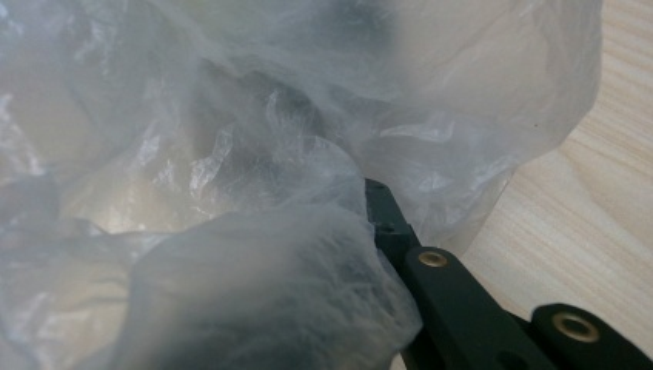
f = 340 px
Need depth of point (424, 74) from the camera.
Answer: Approximately 6.4 inches.
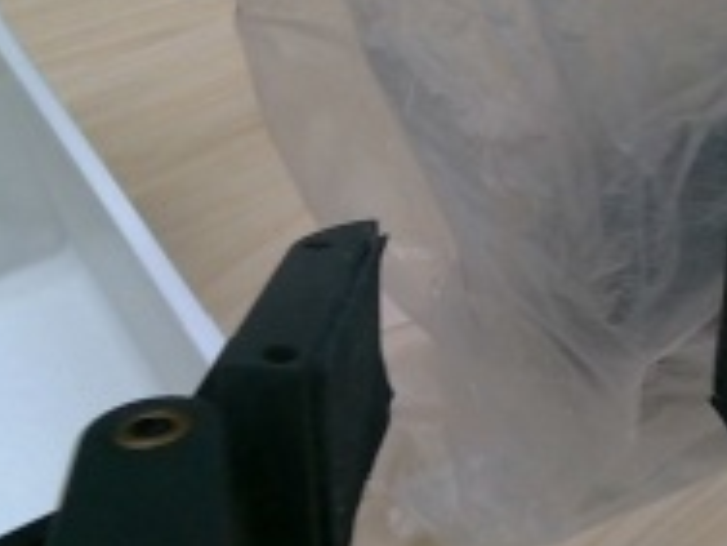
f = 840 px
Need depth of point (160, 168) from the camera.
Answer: Approximately 11.9 inches.
